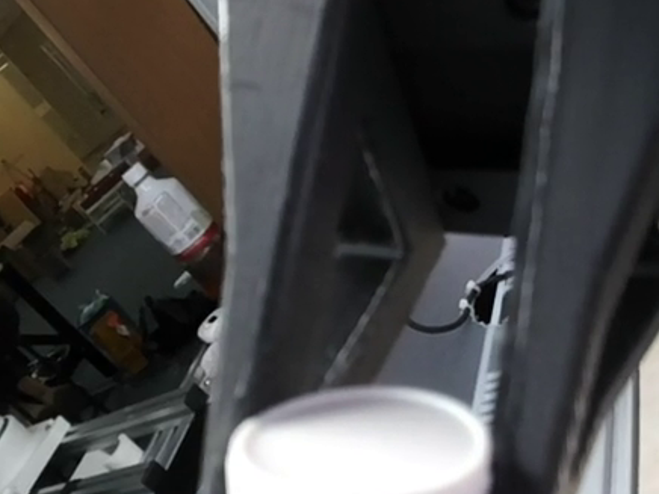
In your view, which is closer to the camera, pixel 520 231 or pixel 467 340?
pixel 520 231

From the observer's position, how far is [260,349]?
0.09 metres

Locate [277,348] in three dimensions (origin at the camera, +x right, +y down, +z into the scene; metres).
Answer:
(-0.006, 0.012, 0.094)

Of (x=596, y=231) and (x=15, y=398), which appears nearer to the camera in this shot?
(x=596, y=231)

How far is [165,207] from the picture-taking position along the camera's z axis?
0.98 metres

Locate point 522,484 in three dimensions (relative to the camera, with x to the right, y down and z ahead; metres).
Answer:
(0.020, 0.025, 0.076)

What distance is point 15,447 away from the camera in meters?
0.95

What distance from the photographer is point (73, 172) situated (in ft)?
14.75

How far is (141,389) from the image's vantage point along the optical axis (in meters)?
3.16

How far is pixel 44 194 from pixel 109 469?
3.84 meters

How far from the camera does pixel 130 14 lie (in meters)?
1.48

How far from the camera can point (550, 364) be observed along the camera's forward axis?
0.08 metres

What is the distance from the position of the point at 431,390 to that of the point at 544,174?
55.5 centimetres

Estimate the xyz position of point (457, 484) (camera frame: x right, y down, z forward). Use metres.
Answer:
(0.012, 0.023, 0.071)

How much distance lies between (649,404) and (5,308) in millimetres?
2700

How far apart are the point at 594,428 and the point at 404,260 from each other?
51mm

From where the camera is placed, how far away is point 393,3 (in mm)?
111

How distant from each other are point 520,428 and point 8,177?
462.9cm

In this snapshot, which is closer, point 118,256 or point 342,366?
point 342,366

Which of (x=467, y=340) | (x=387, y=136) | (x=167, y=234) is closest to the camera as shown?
(x=387, y=136)

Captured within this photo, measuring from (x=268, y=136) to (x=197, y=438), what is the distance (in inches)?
29.28

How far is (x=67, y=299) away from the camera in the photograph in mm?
4156

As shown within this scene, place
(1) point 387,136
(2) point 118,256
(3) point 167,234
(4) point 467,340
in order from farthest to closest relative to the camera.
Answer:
(2) point 118,256
(3) point 167,234
(4) point 467,340
(1) point 387,136
